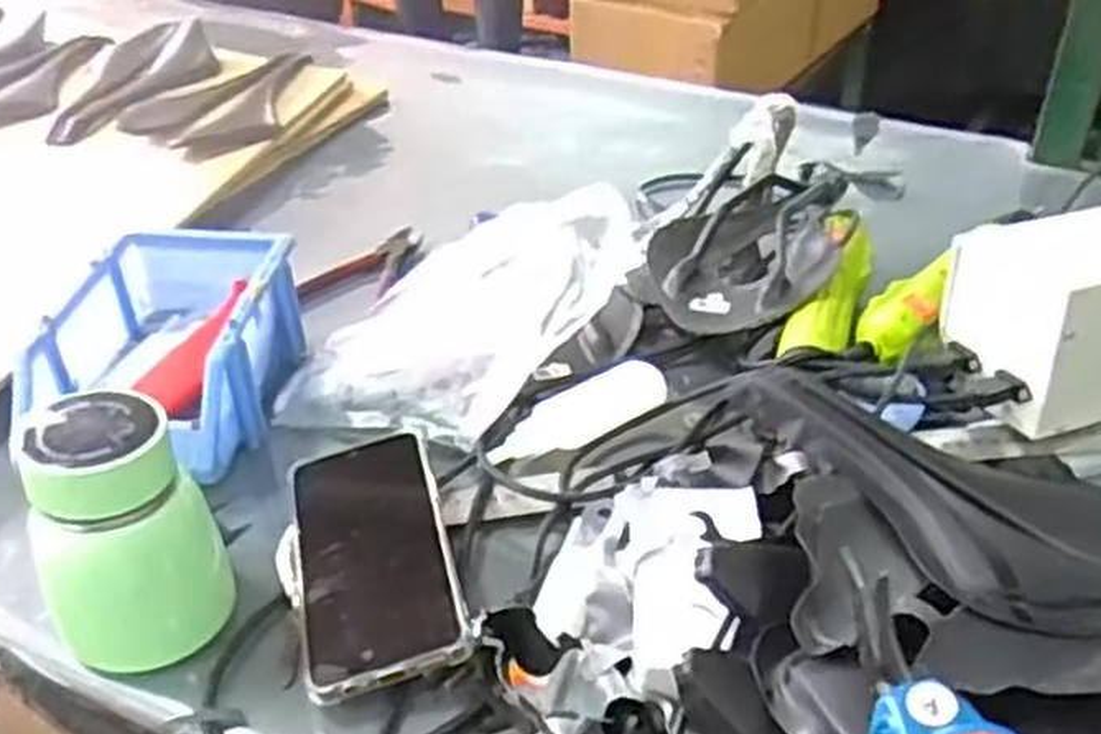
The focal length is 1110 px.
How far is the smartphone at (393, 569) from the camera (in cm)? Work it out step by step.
Edges: (338, 450), (394, 682)
Physical span across the view: about 11.9 cm
Span in the image = sqrt((394 - 338)^2 + (682 - 450)^2) = 239 px
Depth = focal length * physical span / span in the image = 1110 * 11.9 / 239 = 55.3 cm
